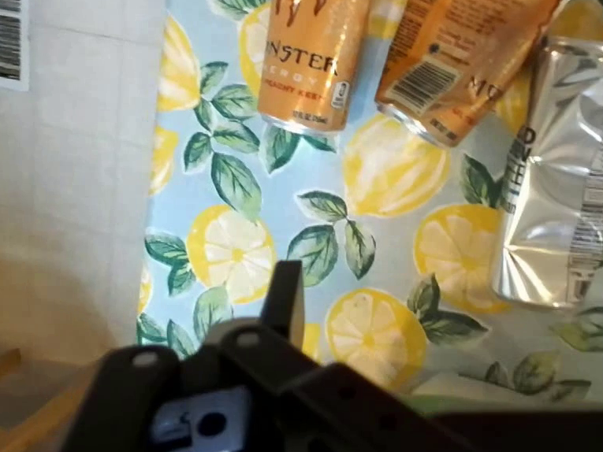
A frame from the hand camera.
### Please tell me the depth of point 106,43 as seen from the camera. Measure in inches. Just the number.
49.6

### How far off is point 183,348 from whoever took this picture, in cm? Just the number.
47.6

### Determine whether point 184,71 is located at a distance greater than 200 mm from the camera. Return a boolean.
true

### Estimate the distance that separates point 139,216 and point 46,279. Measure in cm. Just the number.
32.9

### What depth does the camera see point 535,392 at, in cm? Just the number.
38.6

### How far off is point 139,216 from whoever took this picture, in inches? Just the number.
52.8

